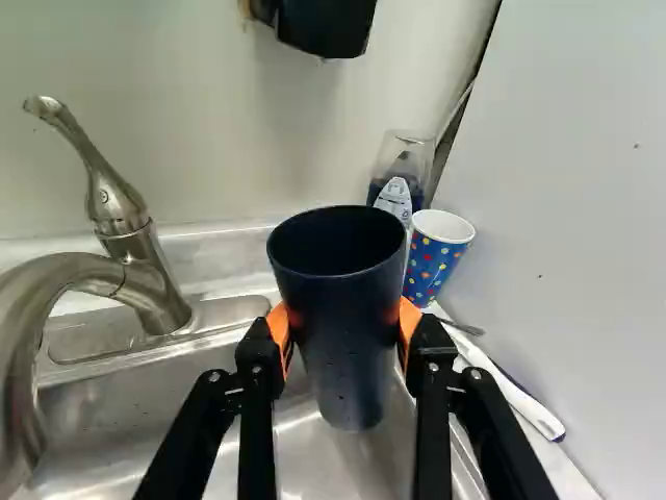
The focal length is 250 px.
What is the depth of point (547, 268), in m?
0.271
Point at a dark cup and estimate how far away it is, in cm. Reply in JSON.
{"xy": [336, 257], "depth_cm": 18.4}
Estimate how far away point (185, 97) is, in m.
0.279
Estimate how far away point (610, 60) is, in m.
0.200
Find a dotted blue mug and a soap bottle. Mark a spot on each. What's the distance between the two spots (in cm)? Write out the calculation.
Dotted blue mug: pixel (442, 234), depth ≈ 34.6 cm
Soap bottle: pixel (401, 174), depth ≈ 36.0 cm
Offset in the image plane ≈ 10.4 cm
Depth offset = 36.0 − 34.6 = 1.4 cm
Straight-line distance = √(offset in the image plane² + depth offset²) = √(10.4² + 1.4²) = 10.5 cm
